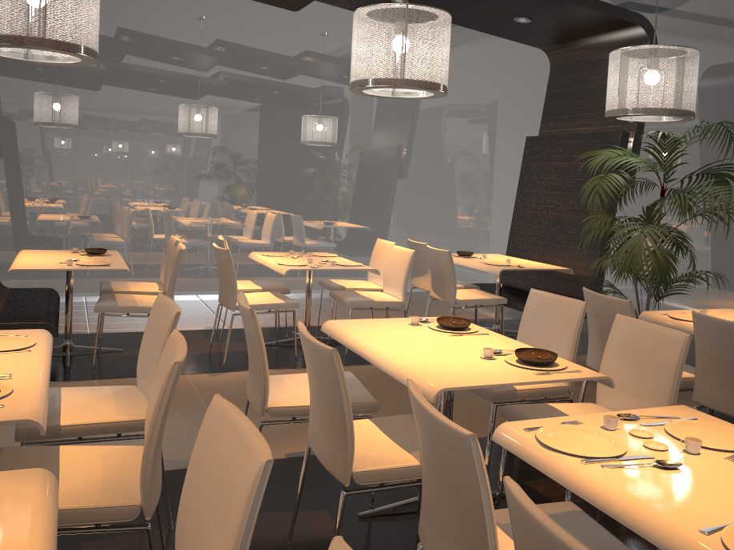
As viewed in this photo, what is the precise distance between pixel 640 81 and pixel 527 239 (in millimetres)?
2492

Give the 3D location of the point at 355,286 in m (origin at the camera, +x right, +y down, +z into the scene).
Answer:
(-0.10, 0.10, 6.30)

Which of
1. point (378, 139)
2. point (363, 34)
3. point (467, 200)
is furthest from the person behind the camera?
point (467, 200)

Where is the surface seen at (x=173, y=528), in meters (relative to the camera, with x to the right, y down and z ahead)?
(-0.77, 1.00, 2.88)

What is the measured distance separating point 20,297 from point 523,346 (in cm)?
399

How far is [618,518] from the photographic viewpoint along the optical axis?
1.67 m

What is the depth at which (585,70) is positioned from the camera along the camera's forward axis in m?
6.96

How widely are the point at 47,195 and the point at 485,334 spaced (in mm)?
5513

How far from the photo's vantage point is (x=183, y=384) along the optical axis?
477 centimetres

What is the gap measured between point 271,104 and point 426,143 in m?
2.06

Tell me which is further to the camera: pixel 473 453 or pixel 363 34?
pixel 363 34

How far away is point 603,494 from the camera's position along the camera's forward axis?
173 centimetres

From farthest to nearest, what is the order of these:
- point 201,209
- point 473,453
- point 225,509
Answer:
point 201,209
point 473,453
point 225,509

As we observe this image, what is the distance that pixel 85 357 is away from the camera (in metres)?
5.28

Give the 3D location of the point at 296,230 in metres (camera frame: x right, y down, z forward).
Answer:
(-0.83, -0.53, 8.28)

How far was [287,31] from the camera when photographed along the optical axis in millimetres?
7878

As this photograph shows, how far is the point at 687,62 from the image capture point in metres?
4.96

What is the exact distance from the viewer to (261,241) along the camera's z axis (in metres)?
8.13

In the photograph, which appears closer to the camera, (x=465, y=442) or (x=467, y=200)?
(x=465, y=442)

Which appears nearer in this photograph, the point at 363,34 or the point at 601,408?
the point at 601,408

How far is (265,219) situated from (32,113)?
2682mm

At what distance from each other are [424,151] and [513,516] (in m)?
7.70

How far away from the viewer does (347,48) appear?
8.19 meters
